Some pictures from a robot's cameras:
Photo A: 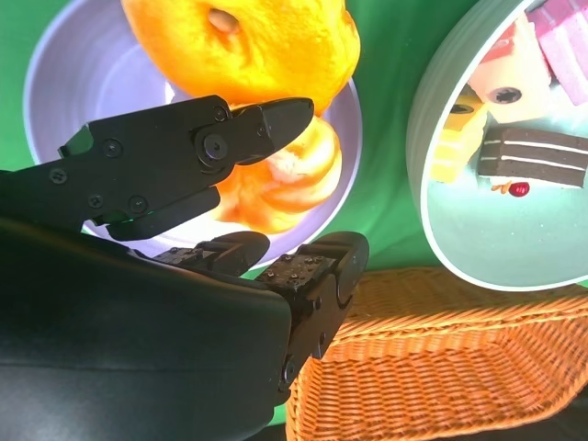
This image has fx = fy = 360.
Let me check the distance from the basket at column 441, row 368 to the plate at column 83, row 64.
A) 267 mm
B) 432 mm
B
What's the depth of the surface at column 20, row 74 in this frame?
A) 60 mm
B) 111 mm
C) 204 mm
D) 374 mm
C
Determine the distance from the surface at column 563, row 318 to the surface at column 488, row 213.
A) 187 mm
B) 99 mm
B
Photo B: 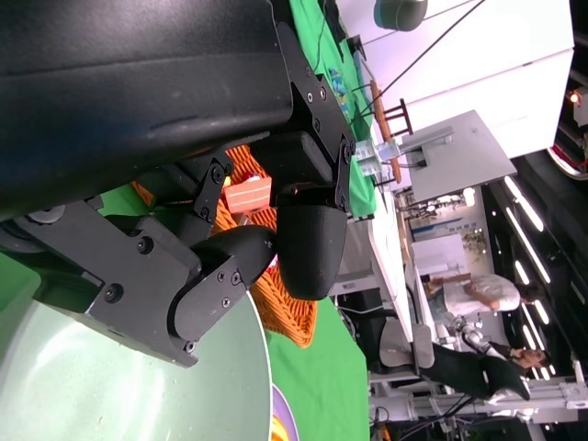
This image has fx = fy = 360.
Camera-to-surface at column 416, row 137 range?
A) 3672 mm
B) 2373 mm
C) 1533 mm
C
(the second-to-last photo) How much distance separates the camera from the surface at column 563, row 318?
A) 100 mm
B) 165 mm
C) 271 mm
C
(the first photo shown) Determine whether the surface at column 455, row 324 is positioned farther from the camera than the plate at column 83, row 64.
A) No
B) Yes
B
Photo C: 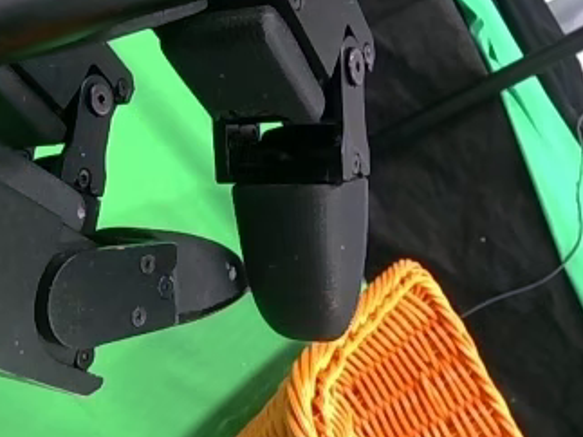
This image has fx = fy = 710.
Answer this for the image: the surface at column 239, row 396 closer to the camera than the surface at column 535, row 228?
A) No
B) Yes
B
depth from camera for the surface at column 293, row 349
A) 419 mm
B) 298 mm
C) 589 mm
A
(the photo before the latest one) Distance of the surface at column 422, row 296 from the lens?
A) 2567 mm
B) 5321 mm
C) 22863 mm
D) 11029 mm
A
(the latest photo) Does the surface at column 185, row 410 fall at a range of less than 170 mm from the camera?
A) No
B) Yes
A
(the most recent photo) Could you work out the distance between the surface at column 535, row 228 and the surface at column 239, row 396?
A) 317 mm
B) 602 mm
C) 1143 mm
B
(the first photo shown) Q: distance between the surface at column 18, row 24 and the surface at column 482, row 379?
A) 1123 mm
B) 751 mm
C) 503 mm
C
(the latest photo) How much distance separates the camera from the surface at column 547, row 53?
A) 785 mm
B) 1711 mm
A
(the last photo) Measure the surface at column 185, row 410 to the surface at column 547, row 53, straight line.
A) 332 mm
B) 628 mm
B
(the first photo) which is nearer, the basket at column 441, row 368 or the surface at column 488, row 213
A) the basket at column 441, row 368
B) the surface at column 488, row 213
B
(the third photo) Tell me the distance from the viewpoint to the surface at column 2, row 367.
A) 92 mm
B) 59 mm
A
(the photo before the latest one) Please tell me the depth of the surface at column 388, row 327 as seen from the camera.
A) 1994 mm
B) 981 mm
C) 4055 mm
A
